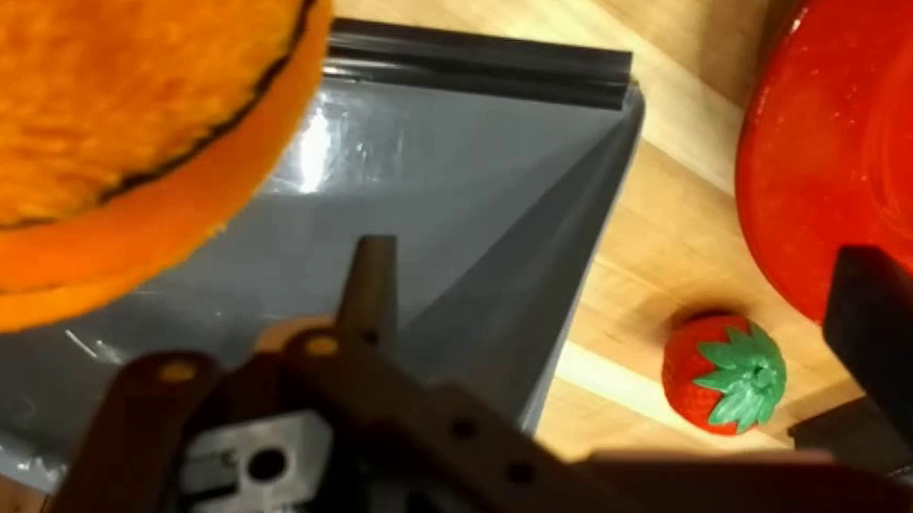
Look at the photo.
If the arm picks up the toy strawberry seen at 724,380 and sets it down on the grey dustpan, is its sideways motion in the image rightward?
No.

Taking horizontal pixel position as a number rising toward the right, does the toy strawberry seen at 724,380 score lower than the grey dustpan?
No.

